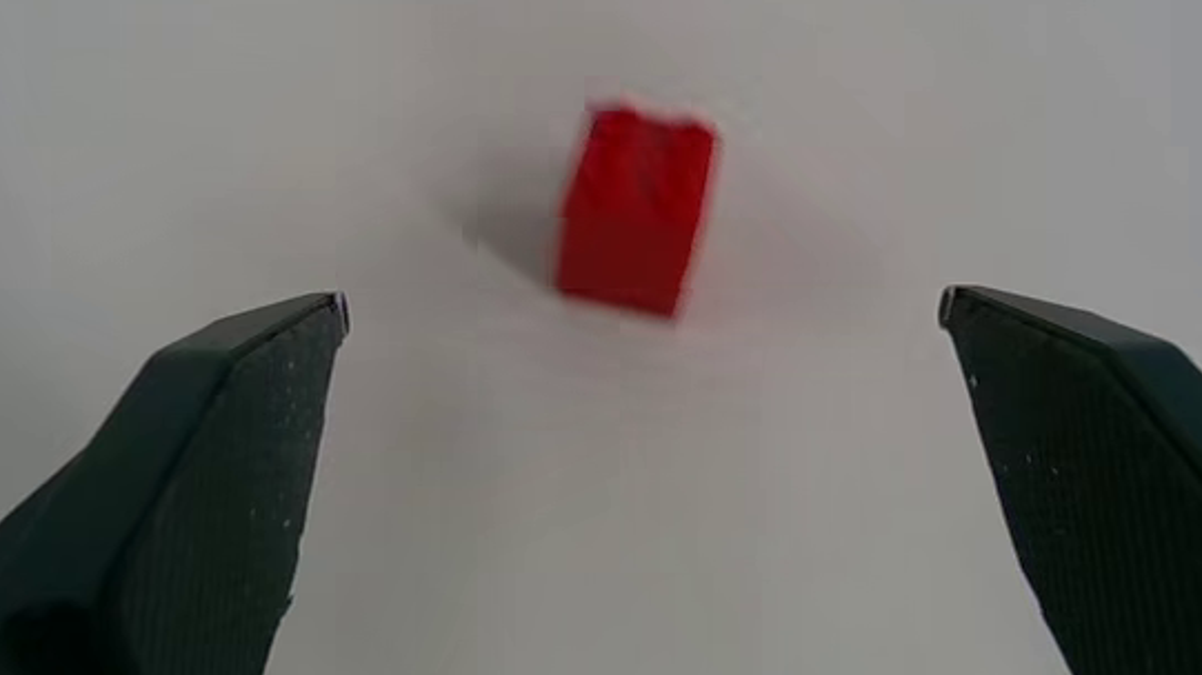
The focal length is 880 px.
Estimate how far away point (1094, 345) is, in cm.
7.5
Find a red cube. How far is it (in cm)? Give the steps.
Location: (636, 209)
Endpoints: (607, 304), (658, 116)
Span in pixels = √((658 - 607)² + (304 - 116)²) = 195 px
True span ≈ 4.4 cm
Distance from the camera = focal length · true span / span in pixels = 880 · 4.4 / 195 = 19.9 cm
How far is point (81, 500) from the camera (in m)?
0.060
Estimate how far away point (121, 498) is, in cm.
6.0
